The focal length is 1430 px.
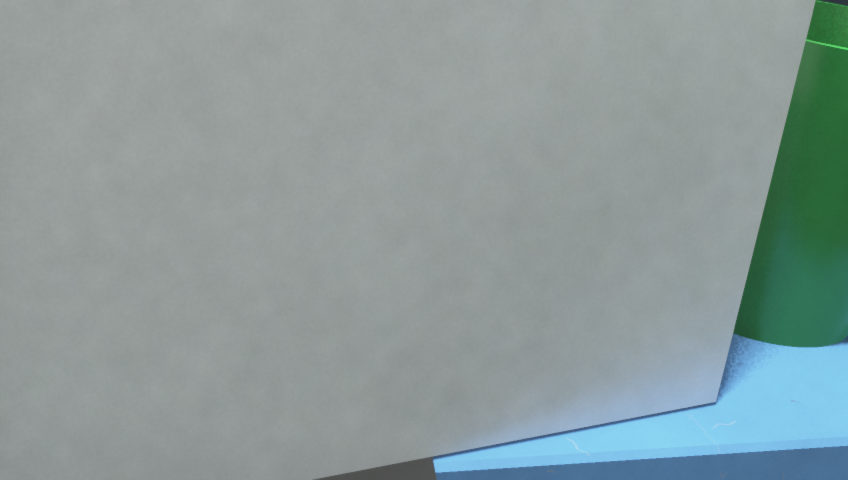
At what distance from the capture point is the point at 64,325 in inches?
12.15

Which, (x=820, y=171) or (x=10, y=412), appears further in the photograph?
(x=820, y=171)

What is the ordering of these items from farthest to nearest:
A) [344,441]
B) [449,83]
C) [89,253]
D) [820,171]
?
[820,171] > [344,441] > [449,83] > [89,253]

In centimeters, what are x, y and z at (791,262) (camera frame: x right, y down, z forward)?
(12.4, 0.8, 48.2)

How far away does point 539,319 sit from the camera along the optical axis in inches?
15.26

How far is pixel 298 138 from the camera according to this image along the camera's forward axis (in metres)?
0.32

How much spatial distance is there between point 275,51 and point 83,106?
44 mm

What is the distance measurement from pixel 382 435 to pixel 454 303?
39mm

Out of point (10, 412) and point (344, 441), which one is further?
point (344, 441)

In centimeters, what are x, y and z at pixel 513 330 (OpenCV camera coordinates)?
(2.4, 2.4, 38.4)

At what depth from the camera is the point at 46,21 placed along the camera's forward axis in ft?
0.92

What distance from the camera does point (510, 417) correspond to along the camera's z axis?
39.6 cm

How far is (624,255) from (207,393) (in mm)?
126

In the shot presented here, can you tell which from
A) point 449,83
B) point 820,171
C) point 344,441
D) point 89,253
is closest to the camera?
point 89,253

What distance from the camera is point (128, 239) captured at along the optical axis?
30.9 cm

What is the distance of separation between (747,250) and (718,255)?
12mm

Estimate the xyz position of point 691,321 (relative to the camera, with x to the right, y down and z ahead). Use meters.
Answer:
(0.079, 0.024, 0.423)

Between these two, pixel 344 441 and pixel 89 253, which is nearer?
pixel 89 253

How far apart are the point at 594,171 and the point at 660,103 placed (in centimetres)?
2.6

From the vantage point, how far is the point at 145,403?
328 millimetres

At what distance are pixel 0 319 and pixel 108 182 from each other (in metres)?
0.04

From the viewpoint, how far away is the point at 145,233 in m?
0.31

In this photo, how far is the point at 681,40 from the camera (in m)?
0.38
